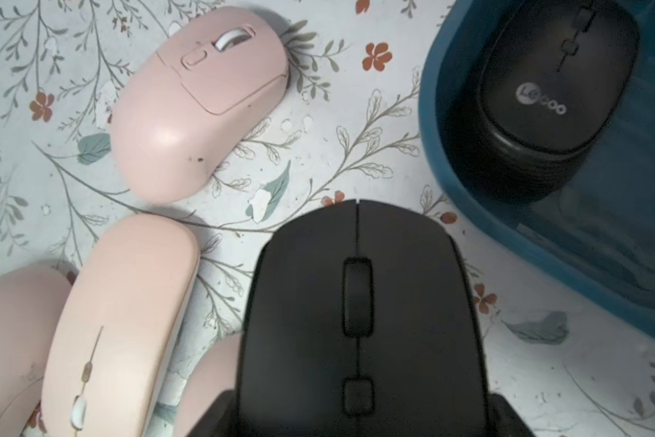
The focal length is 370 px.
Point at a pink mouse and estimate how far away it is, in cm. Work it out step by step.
Position in the image: (206, 87)
Endpoints: (124, 178), (265, 22)
Size in pixels = √((265 − 124)² + (178 − 22)²) = 210 px
Physical size ≈ 10.5 cm
Distance from the camera = focal length × physical size / size in pixels = 370 × 10.5 / 210 = 18.5 cm
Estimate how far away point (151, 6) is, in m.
0.233
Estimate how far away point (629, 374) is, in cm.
16.3
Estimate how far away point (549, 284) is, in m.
0.174
